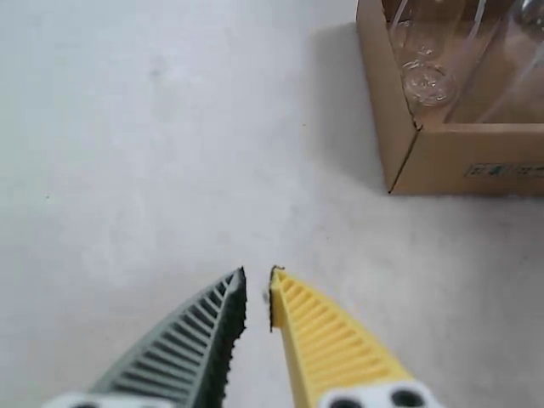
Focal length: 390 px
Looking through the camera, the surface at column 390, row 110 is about 186 mm away.
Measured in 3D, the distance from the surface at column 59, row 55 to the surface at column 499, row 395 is 287 mm.
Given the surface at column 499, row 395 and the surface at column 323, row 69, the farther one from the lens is the surface at column 323, row 69.
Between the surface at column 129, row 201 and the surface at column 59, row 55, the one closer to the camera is the surface at column 129, row 201.
